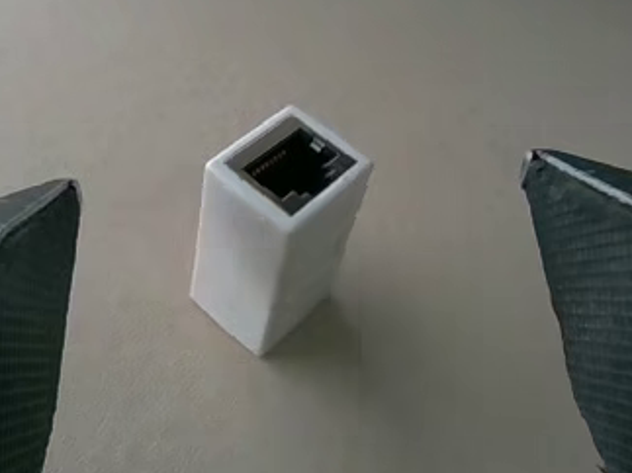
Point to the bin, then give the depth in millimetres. No bin in view, so I can't say.
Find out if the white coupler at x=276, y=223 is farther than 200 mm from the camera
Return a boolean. False
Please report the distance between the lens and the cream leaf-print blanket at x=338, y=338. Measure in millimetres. I don't see a cream leaf-print blanket.
